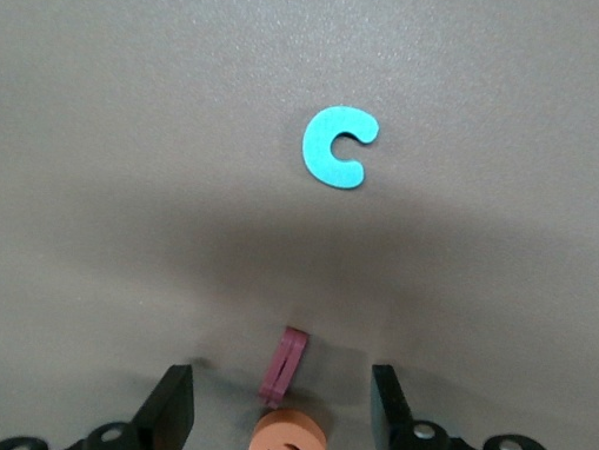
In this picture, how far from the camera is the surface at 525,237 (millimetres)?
About 145 mm.

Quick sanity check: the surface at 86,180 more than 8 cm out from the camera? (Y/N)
Y

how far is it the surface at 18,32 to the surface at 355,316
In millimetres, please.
I get 143 mm.

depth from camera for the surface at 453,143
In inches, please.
I'd say 5.6 in.

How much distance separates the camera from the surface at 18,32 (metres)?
Around 0.144 m.

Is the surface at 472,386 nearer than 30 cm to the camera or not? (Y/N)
Y

